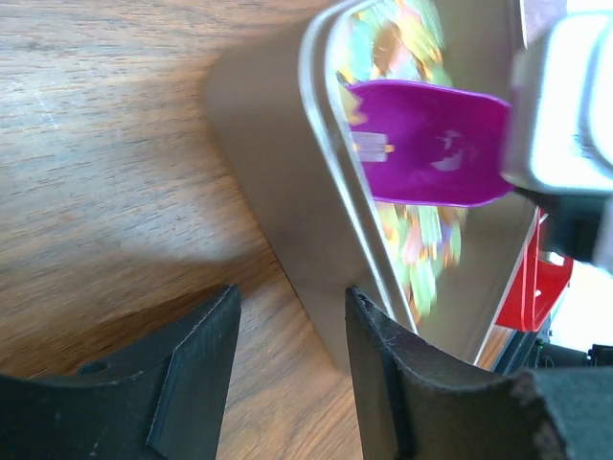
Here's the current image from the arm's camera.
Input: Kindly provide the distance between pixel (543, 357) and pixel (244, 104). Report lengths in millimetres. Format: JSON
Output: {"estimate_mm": 558}
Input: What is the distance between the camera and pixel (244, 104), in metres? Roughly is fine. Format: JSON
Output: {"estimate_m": 0.12}
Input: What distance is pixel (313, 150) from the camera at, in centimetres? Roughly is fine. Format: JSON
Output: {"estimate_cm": 11}
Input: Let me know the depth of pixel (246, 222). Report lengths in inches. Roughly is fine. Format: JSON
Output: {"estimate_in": 6}
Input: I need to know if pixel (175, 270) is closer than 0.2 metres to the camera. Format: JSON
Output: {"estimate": true}
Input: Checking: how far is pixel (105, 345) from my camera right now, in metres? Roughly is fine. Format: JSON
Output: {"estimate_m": 0.12}
